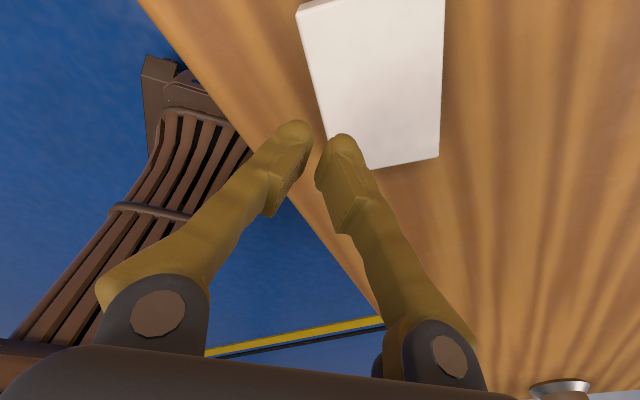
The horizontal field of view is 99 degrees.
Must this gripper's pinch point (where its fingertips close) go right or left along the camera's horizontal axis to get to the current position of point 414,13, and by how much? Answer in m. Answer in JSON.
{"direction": "right", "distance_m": 0.060}

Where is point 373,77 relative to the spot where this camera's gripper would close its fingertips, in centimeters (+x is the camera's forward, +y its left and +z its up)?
(5.8, -4.0, 6.2)

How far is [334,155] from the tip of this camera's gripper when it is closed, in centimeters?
1.7

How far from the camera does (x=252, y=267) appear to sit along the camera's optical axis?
1.703 m

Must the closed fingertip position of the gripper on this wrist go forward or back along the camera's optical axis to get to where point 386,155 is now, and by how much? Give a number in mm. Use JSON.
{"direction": "forward", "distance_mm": 101}

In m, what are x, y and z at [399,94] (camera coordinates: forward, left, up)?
(0.200, -0.058, 0.077)

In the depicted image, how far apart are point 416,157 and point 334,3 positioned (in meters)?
0.131

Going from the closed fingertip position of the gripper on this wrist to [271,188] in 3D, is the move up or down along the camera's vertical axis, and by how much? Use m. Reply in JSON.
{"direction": "down", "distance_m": 0.019}

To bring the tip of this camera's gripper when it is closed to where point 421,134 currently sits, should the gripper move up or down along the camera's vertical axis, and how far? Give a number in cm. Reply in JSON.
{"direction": "up", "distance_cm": 3.0}

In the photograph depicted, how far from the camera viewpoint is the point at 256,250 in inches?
62.50

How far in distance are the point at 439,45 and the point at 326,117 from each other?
8.8cm

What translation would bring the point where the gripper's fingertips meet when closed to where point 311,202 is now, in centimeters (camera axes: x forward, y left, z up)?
(18.7, 0.7, -2.6)

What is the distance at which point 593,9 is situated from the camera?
19.3 centimetres

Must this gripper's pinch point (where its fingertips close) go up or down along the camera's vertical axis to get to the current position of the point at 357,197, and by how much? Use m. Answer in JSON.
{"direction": "down", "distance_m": 0.022}

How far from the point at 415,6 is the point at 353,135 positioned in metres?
0.091

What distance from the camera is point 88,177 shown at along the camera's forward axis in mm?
1244

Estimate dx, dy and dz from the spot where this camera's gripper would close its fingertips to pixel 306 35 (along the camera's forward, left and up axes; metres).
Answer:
(0.042, 0.006, 0.082)

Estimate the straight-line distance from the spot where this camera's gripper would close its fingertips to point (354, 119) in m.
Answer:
0.094

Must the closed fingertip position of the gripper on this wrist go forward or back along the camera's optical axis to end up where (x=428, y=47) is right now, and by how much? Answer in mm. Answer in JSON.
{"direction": "forward", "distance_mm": 45}

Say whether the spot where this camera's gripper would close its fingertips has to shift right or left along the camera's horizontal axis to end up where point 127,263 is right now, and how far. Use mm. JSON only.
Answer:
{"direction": "left", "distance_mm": 39}
